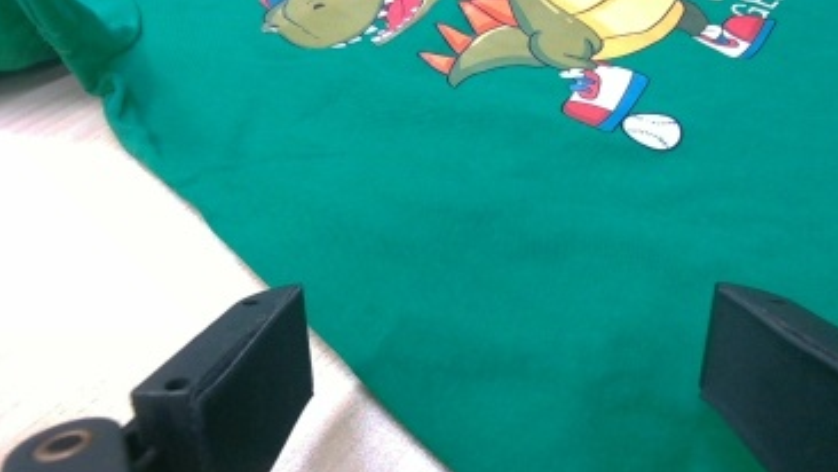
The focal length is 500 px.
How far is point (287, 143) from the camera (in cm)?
14.1
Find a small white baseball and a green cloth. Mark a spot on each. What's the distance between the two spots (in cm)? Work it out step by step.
Small white baseball: at (653, 129), depth ≈ 13.4 cm
Green cloth: at (509, 246), depth ≈ 11.7 cm
Difference across the image ≈ 5.2 cm
Depth difference = 13.4 - 11.7 = 1.7 cm
Distance = √(difference across the image² + depth difference²) = √(5.2² + 1.7²) = 5.5 cm
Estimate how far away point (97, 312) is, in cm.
12.9
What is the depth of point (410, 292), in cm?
11.4
